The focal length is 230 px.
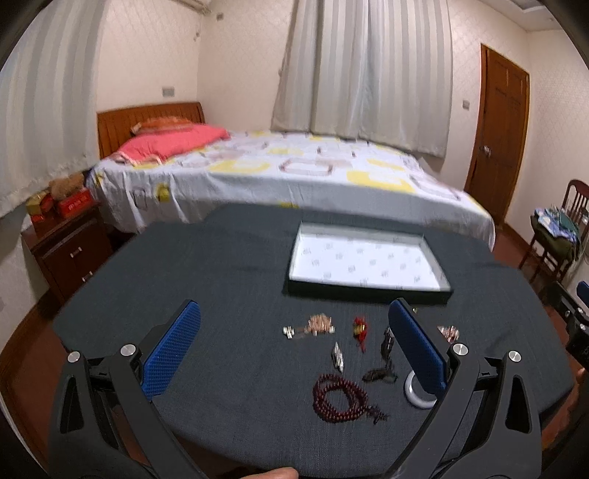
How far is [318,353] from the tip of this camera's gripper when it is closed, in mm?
210

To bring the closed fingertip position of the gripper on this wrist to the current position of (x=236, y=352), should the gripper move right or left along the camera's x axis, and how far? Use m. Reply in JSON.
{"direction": "left", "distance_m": 0.082}

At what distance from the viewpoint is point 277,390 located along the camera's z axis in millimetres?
241

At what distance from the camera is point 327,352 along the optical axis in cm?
29.5

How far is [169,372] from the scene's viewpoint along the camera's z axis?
71 millimetres

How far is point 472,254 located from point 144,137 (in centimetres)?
175.1

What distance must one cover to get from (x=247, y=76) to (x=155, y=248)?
2.090 meters

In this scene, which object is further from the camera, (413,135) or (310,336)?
(413,135)

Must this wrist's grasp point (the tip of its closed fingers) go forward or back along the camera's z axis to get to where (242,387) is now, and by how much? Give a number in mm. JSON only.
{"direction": "forward", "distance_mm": 109}

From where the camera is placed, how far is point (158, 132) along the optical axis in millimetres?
1152

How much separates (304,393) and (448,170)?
7.967 ft

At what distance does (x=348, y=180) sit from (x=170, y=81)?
1.948 meters

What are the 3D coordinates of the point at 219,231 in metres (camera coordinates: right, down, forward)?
(-0.195, -0.018, 0.564)

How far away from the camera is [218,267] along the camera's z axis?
444mm

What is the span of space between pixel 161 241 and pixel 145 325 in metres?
0.269

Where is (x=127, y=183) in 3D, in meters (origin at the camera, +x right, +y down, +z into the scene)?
(-0.827, -0.268, 0.872)

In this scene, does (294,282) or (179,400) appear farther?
(294,282)

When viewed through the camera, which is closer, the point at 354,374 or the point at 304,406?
the point at 304,406

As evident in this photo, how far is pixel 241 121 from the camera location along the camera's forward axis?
2.038 metres

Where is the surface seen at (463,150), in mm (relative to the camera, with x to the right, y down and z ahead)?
(1725, -894, 1718)

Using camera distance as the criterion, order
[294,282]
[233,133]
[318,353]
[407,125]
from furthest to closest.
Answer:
[233,133] > [407,125] > [294,282] > [318,353]

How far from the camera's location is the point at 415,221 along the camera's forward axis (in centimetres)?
71.8

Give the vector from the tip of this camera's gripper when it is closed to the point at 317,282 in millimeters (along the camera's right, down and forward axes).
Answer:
(37, 39, 243)

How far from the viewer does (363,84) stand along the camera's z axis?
1.607 m

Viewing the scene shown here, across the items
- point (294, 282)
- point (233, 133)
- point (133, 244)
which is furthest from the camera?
point (233, 133)

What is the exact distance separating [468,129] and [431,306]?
7.514ft

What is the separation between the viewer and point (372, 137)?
1829mm
